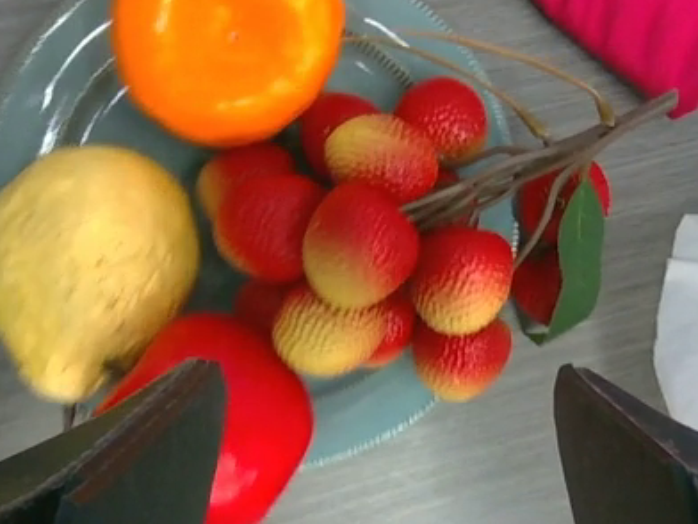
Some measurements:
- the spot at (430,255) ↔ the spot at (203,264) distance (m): 0.107
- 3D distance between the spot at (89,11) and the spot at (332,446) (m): 0.200
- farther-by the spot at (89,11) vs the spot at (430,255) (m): 0.045
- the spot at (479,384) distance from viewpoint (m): 0.264
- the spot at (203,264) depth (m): 0.302
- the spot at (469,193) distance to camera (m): 0.250
